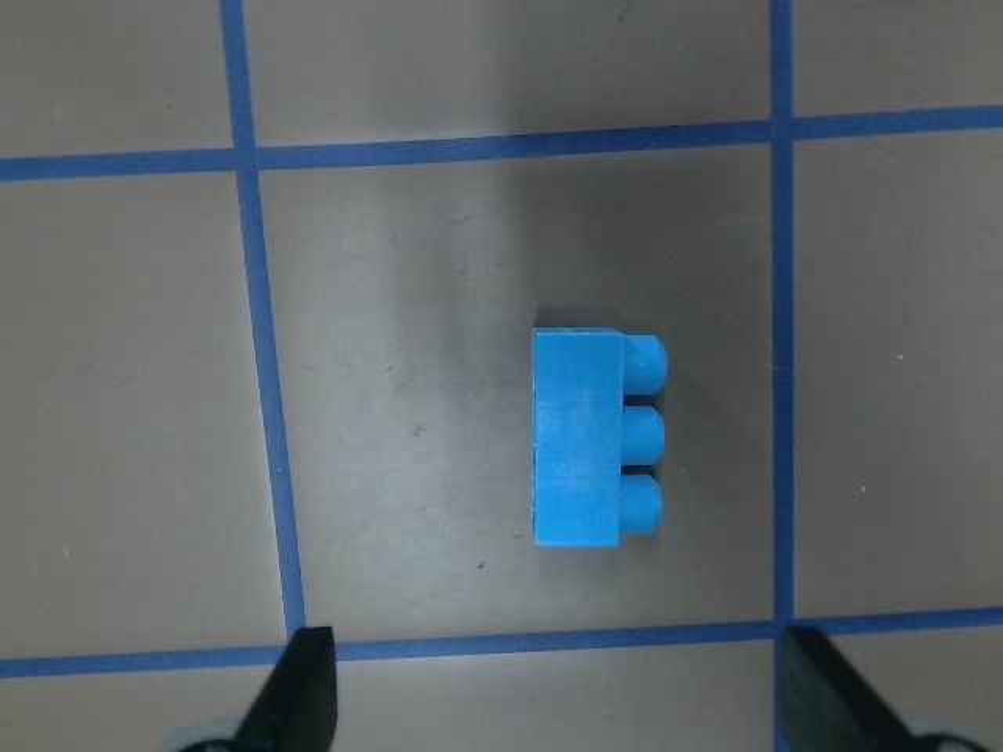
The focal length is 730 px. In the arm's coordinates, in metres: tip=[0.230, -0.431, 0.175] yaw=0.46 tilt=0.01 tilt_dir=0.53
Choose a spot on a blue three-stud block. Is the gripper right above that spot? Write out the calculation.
Blue three-stud block: at (590, 434)
Spot straight below the gripper: (531, 469)
Offset right in the image ≈ 0.025 m
Offset up in the image ≈ 0.015 m
Image right, in the arm's axes = (cos(yaw), sin(yaw)) = (cos(0.46), sin(0.46)) = (0.896, 0.444)
Image up, in the arm's axes = (-sin(yaw), cos(yaw)) = (-0.444, 0.896)
Move = offset right · image right + offset up · image up = 0.025 · (0.896, 0.444) + 0.015 · (-0.444, 0.896) = (0.016, 0.025) m
Target = tip + move = (0.230, -0.431) + (0.016, 0.025) = (0.246, -0.406) m
Length of the move = √(0.016² + 0.025²) = 0.030 m
Lined up (within 0.02 m)? 0.030 ≥ 0.02, so no
